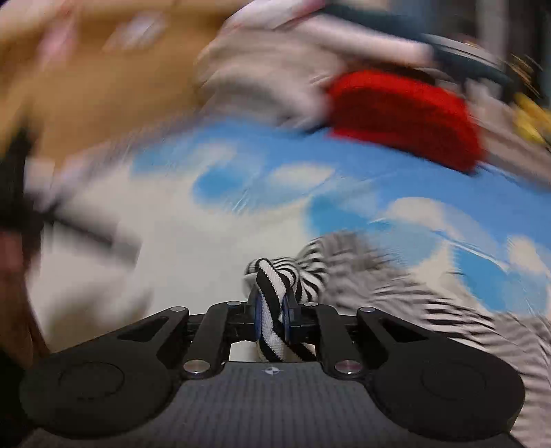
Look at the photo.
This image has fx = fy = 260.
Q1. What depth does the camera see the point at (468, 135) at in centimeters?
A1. 58

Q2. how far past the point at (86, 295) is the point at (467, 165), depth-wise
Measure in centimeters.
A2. 35

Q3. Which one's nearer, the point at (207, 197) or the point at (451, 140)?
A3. point at (207, 197)

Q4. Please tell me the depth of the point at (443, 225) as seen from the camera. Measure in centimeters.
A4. 43

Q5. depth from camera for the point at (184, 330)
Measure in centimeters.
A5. 8

